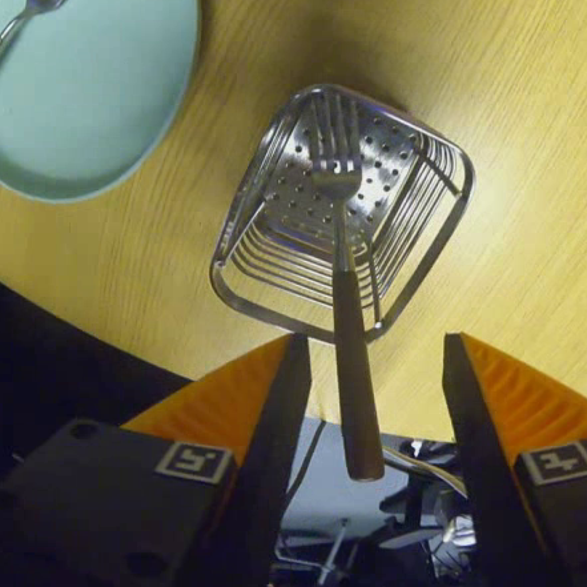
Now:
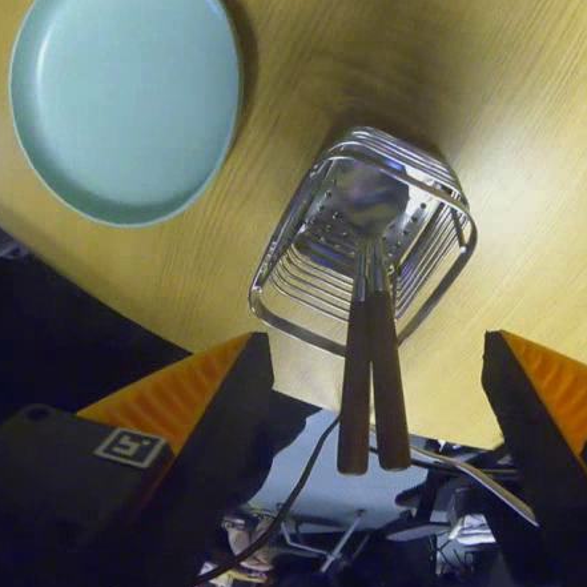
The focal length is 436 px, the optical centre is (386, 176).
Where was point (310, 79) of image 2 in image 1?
[268, 41]
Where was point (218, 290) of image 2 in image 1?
[171, 285]
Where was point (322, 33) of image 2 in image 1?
out of view
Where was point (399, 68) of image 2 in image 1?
[363, 27]
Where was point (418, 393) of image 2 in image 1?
[400, 389]
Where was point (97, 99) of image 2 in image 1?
[39, 74]
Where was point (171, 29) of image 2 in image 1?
out of view
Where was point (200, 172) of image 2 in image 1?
[147, 146]
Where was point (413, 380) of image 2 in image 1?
[392, 373]
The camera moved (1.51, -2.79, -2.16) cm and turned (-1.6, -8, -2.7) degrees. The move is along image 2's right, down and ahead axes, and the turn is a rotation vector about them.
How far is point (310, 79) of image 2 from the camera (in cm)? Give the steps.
In image 1: (268, 41)
Lens distortion: too large to triangulate
Depth ≈ 24.8 cm
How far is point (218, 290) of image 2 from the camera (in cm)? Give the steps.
In image 1: (171, 285)
Lens distortion: too large to triangulate
Depth ≈ 29.2 cm
